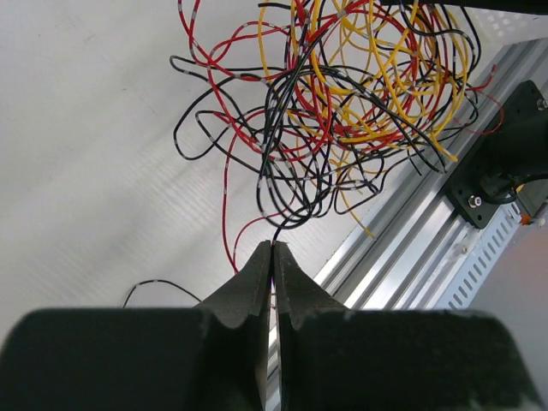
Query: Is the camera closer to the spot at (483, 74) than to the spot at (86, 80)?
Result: No
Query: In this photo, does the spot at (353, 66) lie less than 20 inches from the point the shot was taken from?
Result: Yes
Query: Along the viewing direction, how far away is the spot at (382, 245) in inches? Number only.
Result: 13.2
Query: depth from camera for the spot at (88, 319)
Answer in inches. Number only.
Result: 1.3
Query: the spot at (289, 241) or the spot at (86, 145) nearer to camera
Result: spot at (86, 145)
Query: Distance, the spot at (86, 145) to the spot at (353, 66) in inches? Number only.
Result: 9.9
